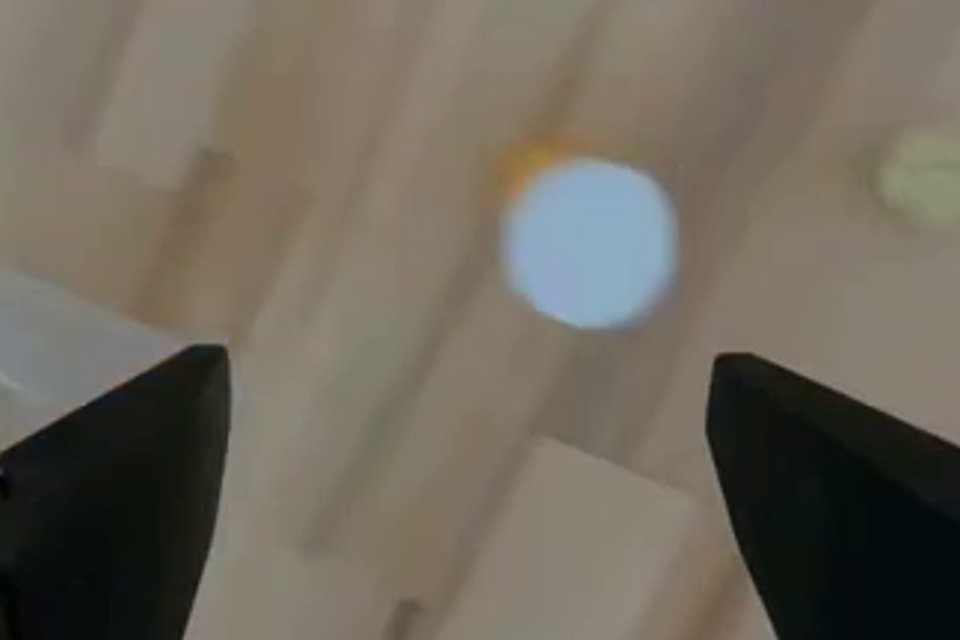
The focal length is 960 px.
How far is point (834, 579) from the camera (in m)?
0.083
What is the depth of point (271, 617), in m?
0.228
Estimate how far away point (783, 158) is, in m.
0.206
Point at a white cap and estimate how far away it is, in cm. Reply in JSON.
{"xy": [588, 238], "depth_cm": 14.6}
